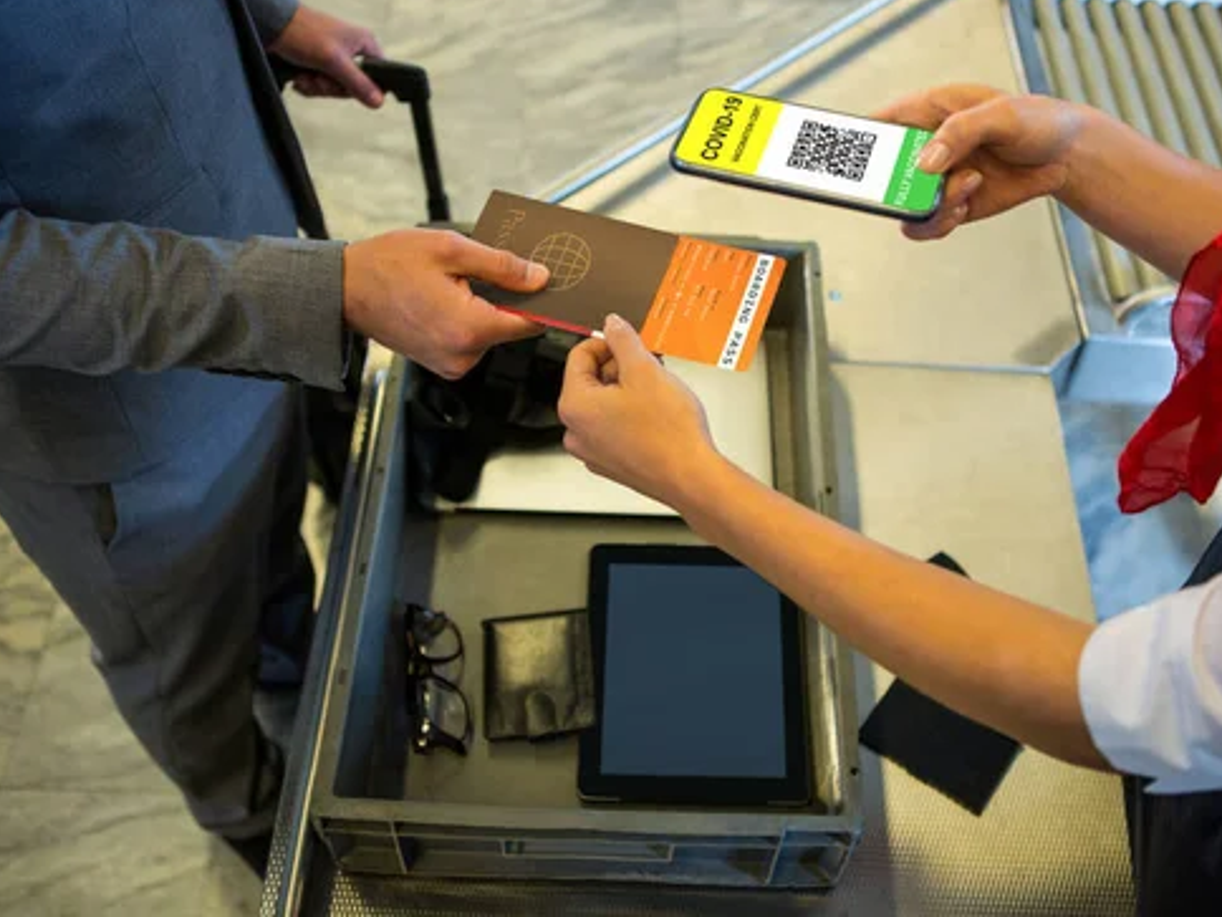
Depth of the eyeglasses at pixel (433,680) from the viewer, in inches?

57.7

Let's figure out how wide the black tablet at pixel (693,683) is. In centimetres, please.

20.3

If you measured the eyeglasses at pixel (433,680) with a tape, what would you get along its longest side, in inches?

5.1

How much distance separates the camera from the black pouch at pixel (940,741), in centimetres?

149.0

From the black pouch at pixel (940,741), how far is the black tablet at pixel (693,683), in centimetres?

22.9

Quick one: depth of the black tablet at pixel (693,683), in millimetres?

1467

